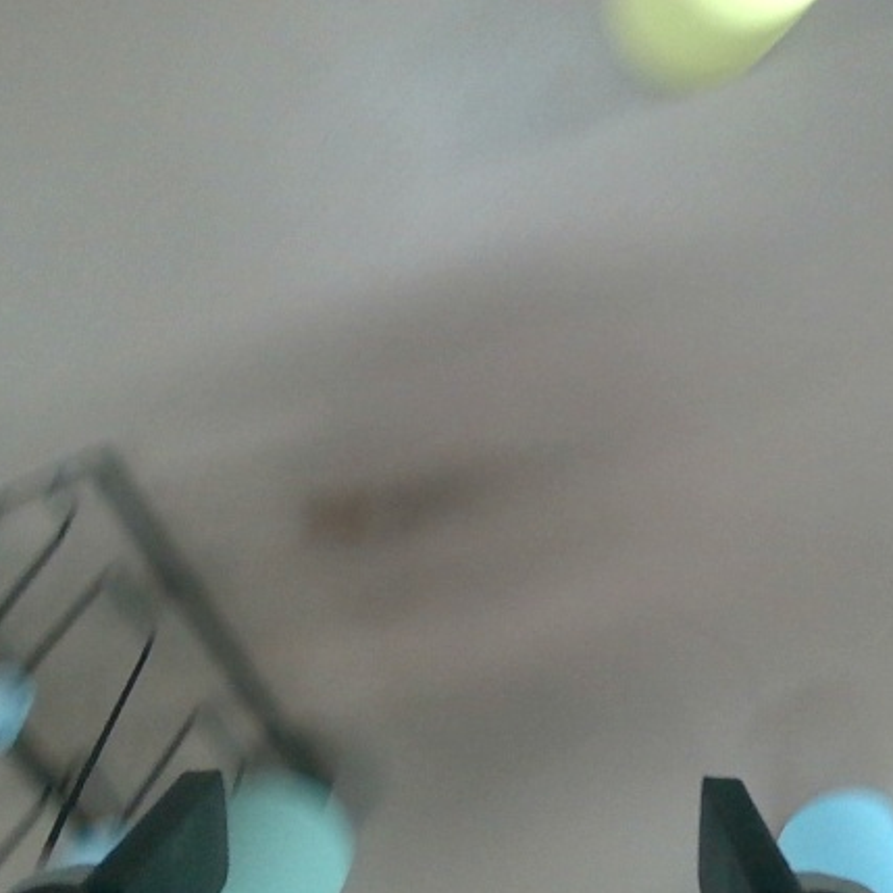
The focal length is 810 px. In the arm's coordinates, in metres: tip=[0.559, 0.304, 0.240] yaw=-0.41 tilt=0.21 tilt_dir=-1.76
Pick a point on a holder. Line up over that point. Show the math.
Holder: pixel (40, 623)
Where the gripper would land: (472, 465)
Offset right in the picture ≈ -0.224 m
Offset up in the picture ≈ -0.078 m
Picture right, in the arm's axes = (cos(yaw), sin(yaw)) = (cos(-0.41), sin(-0.41)) = (0.917, -0.399)
Picture up, in the arm's axes = (-sin(yaw), cos(yaw)) = (0.399, 0.917)
Move = offset right × picture right + offset up × picture up = -0.224 × (0.917, -0.399) + (-0.078) × (0.399, 0.917) = (-0.237, 0.018) m
New position = tip + move = (0.559, 0.304) + (-0.237, 0.018) = (0.322, 0.322) m
Distance to move = √((-0.237)² + 0.018²) = 0.238 m
Lined up already (within 0.02 m)? 0.238 ≥ 0.02, so no
